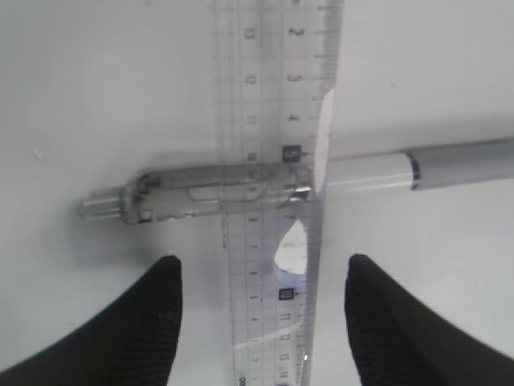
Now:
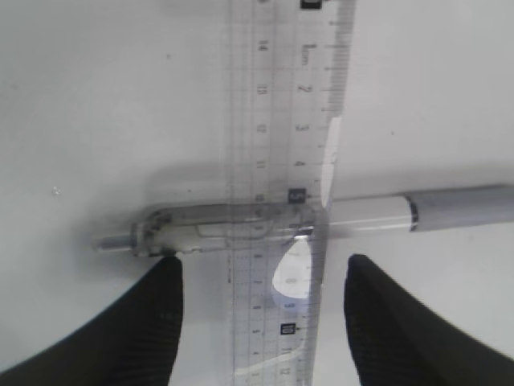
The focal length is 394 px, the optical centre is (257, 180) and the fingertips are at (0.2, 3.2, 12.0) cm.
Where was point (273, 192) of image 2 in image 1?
[266, 151]
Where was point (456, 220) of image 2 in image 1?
[460, 177]
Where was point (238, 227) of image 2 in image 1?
[231, 190]
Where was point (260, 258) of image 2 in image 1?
[255, 222]
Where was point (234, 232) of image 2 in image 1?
[226, 195]
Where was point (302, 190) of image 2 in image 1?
[297, 148]
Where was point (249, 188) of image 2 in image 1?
[240, 147]
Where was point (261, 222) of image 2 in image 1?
[254, 183]
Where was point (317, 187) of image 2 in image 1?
[313, 144]
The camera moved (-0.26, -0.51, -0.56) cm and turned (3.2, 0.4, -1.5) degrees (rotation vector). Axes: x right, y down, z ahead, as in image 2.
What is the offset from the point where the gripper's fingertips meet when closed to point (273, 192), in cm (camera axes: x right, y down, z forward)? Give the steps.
Same point in image 1: (266, 151)
Lens distortion: small
Without the rotation = (266, 151) rotated by (-3.2, -0.4, 1.5) degrees = (264, 173)
Parallax in y = 173 - 192 = -19 px
Pixels from centre = 173 - 180 = -7 px
Depth = (focal length · move down - pixels from centre · move ahead) / parallax = (394 · (-0.51) - (-7) · (-0.56)) / (-19) = (-200.94 - 3.92) / (-19) = -204.86 / (-19) = 10.8 cm
Right of the camera = (x - centre x) · depth / focal length = (273 - 257) · 10.8 / 394 = 0.4 cm
Down from the camera = (y - centre y) · depth / focal length = (192 - 180) · 10.8 / 394 = 0.3 cm
Offset = (right, down, depth) - fingertips = (0.4, 0.3, 10.8) - (0.2, 3.2, 12.0) = (0.2, -2.9, -1.2) cm
Is that point where the fingertips would close? no
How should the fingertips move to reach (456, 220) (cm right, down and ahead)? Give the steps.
Same point in image 1: (460, 177)
Lens distortion: small
Without the rotation = (460, 177) rotated by (-3.2, -0.4, 1.5) degrees = (457, 204)
Parallax in y = 204 - 220 = -16 px
Pixels from centre = 204 - 180 = 24 px
Depth = (focal length · move down - pixels from centre · move ahead) / parallax = (394 · (-0.51) - 24 · (-0.56)) / (-16) = (-200.94 - (-13.44)) / (-16) = -187.5 / (-16) = 11.7 cm
Right of the camera = (x - centre x) · depth / focal length = (456 - 257) · 11.7 / 394 = 5.9 cm
Down from the camera = (y - centre y) · depth / focal length = (220 - 180) · 11.7 / 394 = 1.2 cm
Offset = (right, down, depth) - fingertips = (5.9, 1.2, 11.7) - (0.2, 3.2, 12.0) = (5.7, -2.0, -0.3) cm
Is that point where the fingertips would close? no
